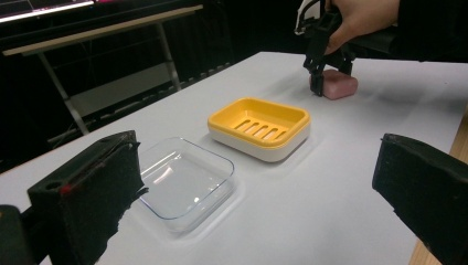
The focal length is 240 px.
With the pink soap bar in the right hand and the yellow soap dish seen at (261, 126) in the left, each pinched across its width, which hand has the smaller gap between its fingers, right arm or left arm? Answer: Right arm
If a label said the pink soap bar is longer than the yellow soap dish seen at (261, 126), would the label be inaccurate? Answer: Yes
